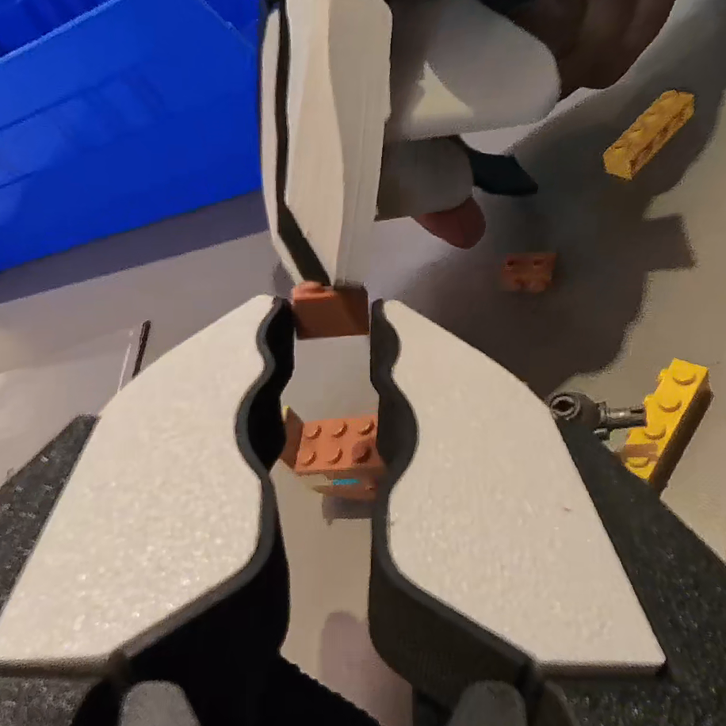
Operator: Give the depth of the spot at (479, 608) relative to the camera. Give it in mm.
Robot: 68 millimeters, roughly.
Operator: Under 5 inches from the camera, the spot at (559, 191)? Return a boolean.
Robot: false
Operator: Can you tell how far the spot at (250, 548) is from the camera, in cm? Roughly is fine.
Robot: Its depth is about 7 centimeters.
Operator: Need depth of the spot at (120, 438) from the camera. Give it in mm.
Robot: Its depth is about 87 millimeters.
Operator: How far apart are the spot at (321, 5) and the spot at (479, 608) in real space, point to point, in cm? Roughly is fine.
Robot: 11 centimeters or so.
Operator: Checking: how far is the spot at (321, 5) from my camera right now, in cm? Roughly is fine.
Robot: Roughly 12 centimeters.
